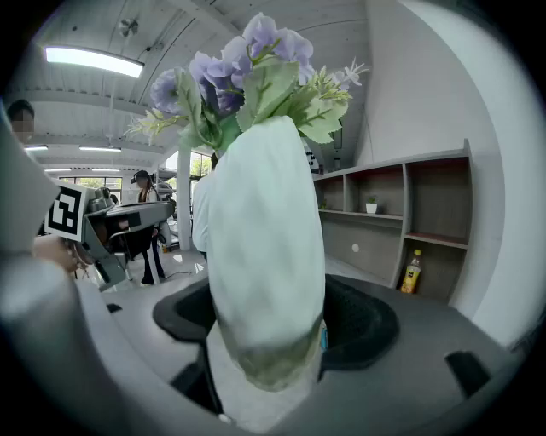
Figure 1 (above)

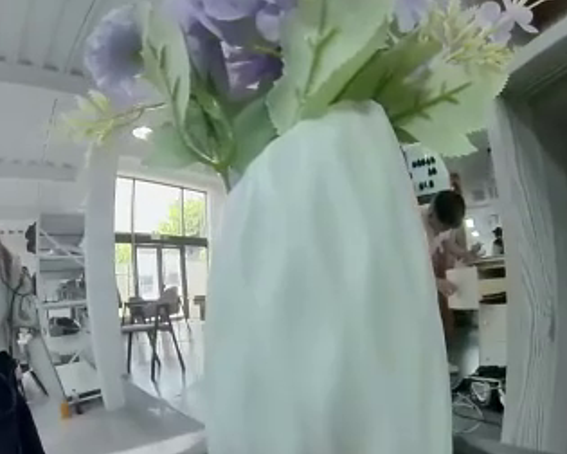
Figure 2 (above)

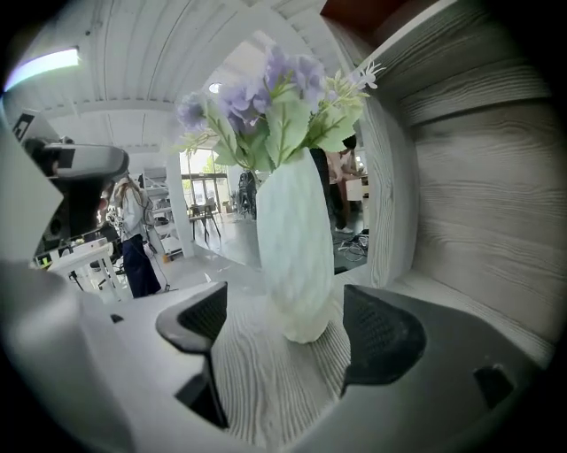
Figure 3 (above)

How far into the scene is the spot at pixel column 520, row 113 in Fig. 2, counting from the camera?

0.15 meters.

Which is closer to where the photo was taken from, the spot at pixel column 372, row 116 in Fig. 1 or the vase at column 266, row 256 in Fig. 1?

The vase at column 266, row 256 in Fig. 1.

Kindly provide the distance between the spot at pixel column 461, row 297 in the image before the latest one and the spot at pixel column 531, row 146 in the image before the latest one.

1.21 meters.

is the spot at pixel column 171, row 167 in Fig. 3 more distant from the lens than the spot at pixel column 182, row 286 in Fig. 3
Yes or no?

Yes.

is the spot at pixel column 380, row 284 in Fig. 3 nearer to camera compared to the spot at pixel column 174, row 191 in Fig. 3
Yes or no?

Yes.

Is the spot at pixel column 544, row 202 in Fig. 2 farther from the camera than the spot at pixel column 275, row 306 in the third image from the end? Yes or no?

Yes.

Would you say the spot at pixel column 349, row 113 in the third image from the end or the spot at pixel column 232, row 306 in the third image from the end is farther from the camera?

The spot at pixel column 349, row 113 in the third image from the end.

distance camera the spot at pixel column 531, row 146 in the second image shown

0.15 meters.

